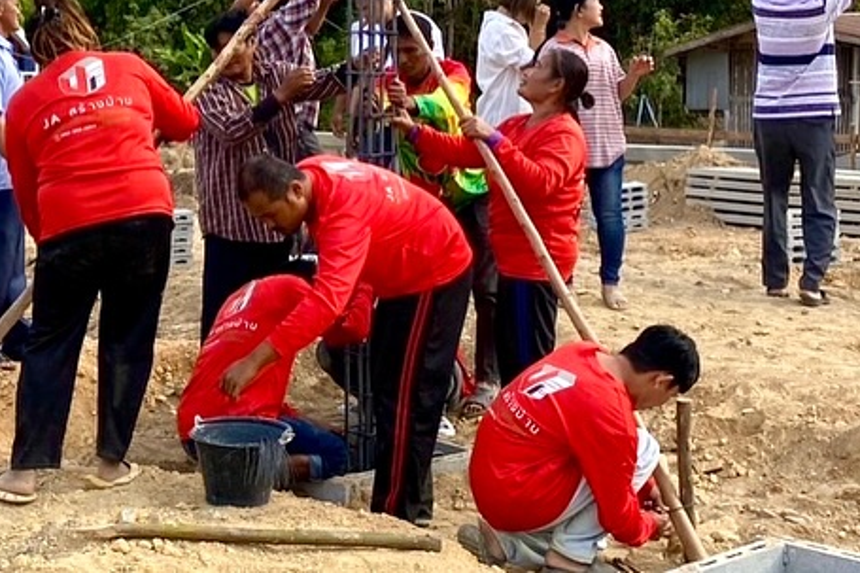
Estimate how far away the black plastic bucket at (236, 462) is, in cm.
447.3
